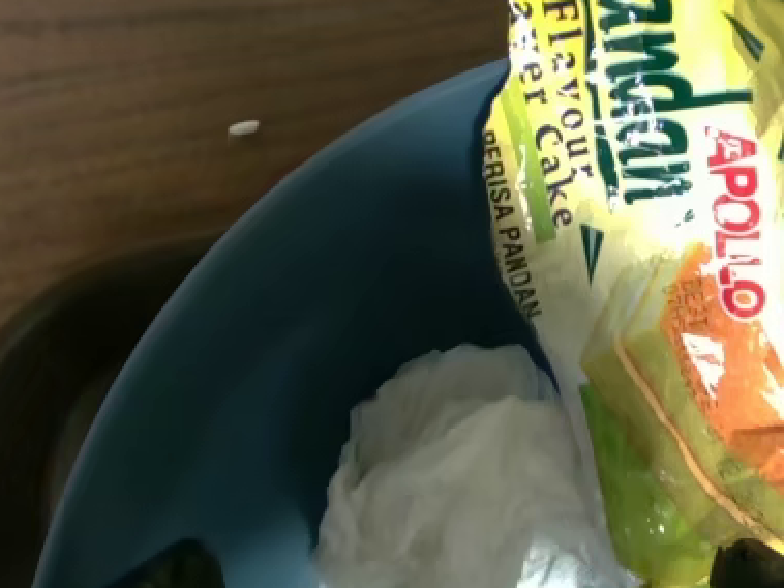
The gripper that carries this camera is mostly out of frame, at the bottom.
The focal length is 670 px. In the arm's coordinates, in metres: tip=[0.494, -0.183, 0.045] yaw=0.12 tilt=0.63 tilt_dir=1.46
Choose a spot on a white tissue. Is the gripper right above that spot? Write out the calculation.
White tissue: pixel (464, 526)
Going straight down, the gripper lands at: (451, 568)
Gap right in the image ≈ 0.002 m
Gap up in the image ≈ 0.007 m
Image right, in the arm's axes = (cos(yaw), sin(yaw)) = (cos(0.12), sin(0.12)) = (0.993, 0.120)
Image up, in the arm's axes = (-sin(yaw), cos(yaw)) = (-0.120, 0.993)
Move = gap right × image right + gap up × image up = 0.002 × (0.993, 0.120) + 0.007 × (-0.120, 0.993) = (0.001, 0.007) m
Goal = tip + move = (0.494, -0.183) + (0.001, 0.007) = (0.495, -0.176) m
Distance to move = √(0.001² + 0.007²) = 0.007 m
Lined up (within 0.02 m)? 0.007 < 0.02, so yes
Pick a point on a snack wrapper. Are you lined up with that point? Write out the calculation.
Snack wrapper: pixel (689, 162)
Going straight down, the gripper lands at: (451, 568)
Gap right in the image ≈ 0.032 m
Gap up in the image ≈ 0.061 m
Image right, in the arm's axes = (cos(yaw), sin(yaw)) = (cos(0.12), sin(0.12)) = (0.993, 0.120)
Image up, in the arm's axes = (-sin(yaw), cos(yaw)) = (-0.120, 0.993)
Move = gap right × image right + gap up × image up = 0.032 × (0.993, 0.120) + 0.061 × (-0.120, 0.993) = (0.024, 0.064) m
Goal = tip + move = (0.494, -0.183) + (0.024, 0.064) = (0.518, -0.119) m
Distance to move = √(0.024² + 0.064²) = 0.068 m
Lined up (within 0.02 m)? 0.068 ≥ 0.02, so no
